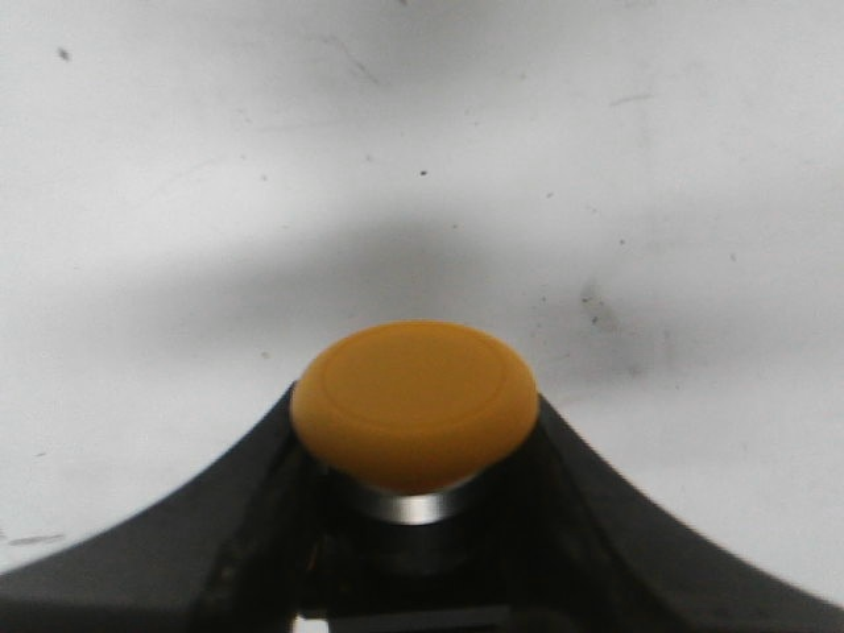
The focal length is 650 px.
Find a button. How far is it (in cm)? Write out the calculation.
Position in the image: (412, 405)
Edge pixels: (292, 407), (537, 407)
Size in pixels = 537 - 292 = 245 px
Actual size: about 3.8 cm
Distance = focal length * actual size / size in pixels = 650 * 3.8 / 245 = 10.1 cm
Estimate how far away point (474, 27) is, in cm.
14.7
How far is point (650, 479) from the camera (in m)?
0.187
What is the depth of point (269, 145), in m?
0.155
